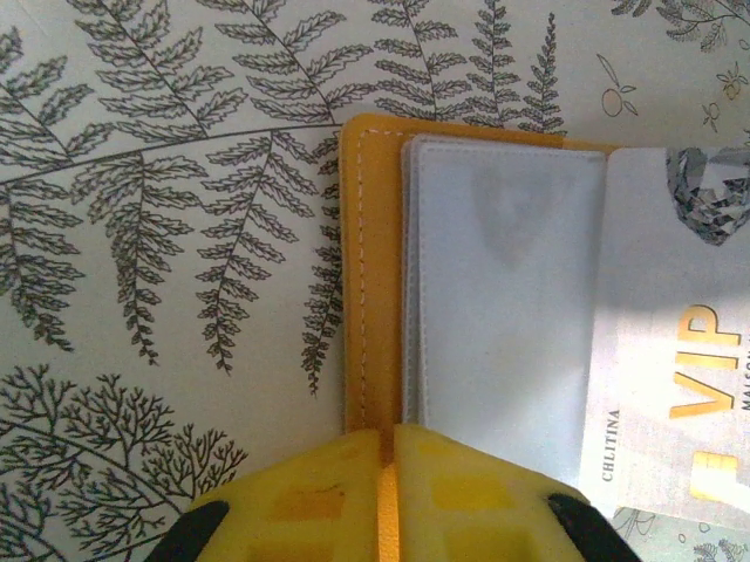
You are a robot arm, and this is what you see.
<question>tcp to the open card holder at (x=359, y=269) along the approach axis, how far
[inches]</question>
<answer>0.5 inches</answer>
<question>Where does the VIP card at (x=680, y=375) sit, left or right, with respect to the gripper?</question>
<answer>right</answer>
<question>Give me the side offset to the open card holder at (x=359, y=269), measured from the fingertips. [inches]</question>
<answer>left 0.2 inches</answer>
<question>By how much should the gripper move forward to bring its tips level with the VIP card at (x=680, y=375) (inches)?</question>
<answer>0.6 inches</answer>
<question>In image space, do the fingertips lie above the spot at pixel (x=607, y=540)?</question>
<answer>yes</answer>
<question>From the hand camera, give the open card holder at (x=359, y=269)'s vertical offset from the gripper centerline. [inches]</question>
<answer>up 1.4 inches</answer>
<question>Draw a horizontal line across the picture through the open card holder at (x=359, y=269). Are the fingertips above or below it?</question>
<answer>below</answer>
